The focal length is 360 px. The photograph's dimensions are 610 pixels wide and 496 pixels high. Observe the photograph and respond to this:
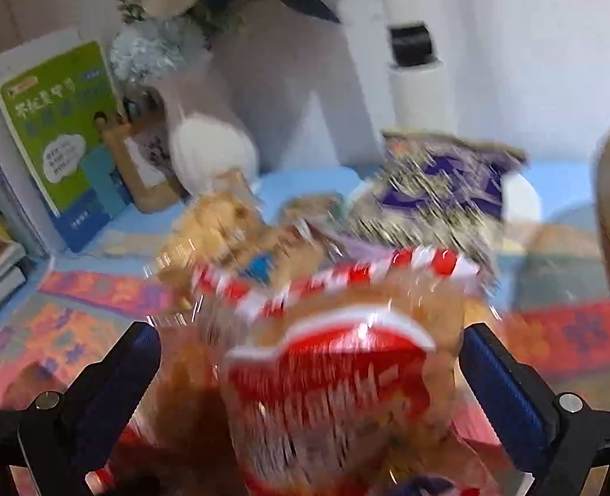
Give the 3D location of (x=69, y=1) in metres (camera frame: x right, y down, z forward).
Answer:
(-0.374, -0.377, 0.364)

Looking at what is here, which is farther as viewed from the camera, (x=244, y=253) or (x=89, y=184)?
(x=89, y=184)

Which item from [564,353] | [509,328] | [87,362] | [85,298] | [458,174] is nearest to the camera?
[564,353]

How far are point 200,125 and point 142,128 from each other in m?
0.12

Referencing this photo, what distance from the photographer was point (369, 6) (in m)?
0.26

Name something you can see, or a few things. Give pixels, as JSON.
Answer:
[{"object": "red-and-white striped snack bag", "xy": [338, 392]}]

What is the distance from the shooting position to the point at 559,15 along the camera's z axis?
18.7 centimetres

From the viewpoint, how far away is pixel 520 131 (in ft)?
0.89

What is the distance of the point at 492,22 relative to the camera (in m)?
0.22

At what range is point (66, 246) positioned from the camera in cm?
41.6

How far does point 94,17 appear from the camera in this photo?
0.37 m

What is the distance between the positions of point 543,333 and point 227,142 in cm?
30.8

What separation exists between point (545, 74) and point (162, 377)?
35.1 centimetres

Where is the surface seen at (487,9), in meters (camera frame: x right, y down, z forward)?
(0.151, -0.192, 0.214)

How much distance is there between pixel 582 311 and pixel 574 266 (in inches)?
1.26

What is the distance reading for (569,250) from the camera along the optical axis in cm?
17.3

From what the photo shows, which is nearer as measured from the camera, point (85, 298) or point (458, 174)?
point (458, 174)

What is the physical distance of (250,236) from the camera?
221 millimetres
